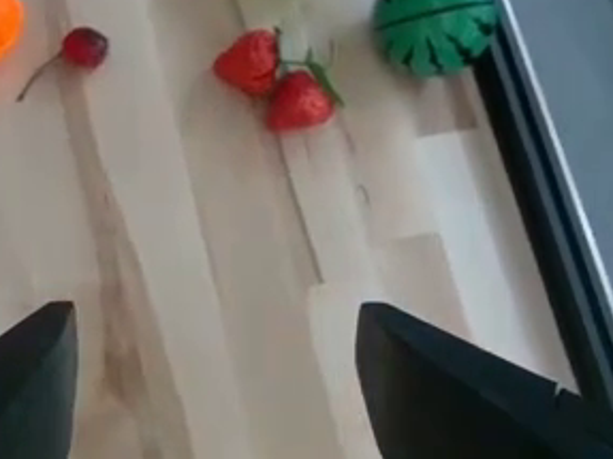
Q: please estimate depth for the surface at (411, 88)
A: 418 mm
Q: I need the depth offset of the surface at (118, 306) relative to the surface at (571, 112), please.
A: -1335 mm
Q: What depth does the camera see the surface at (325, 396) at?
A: 358 mm
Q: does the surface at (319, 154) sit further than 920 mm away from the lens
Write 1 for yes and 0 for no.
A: 0
